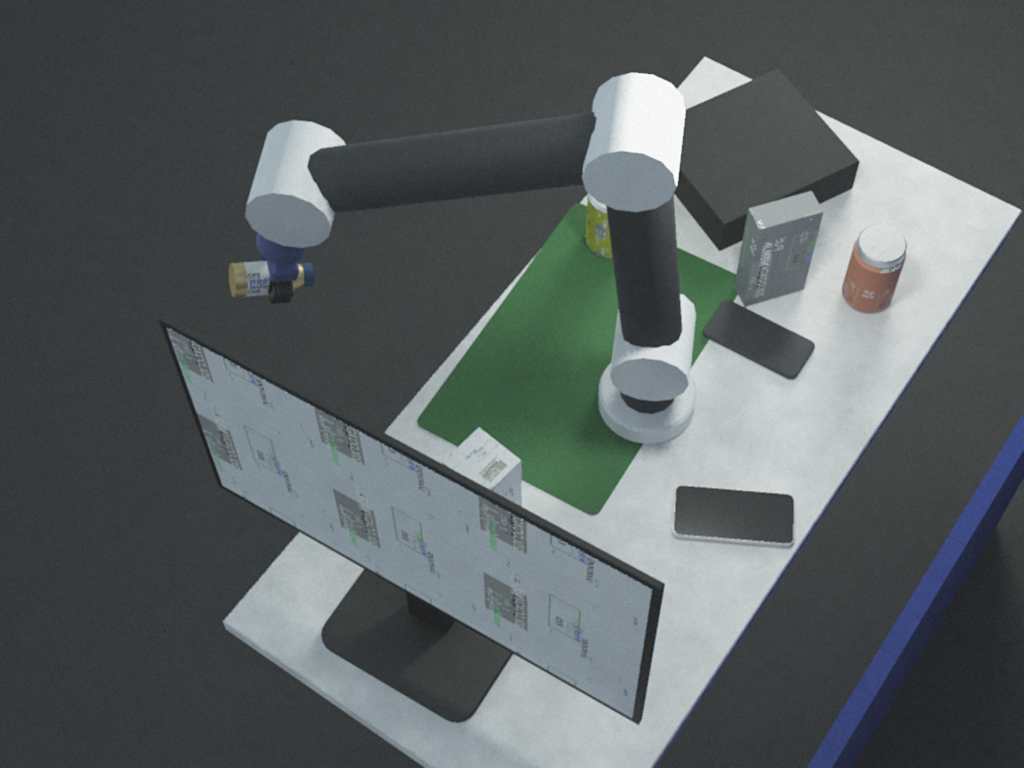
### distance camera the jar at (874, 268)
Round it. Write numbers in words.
seven feet

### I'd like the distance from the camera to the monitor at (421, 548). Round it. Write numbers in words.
six feet

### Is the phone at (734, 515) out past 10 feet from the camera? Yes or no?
no

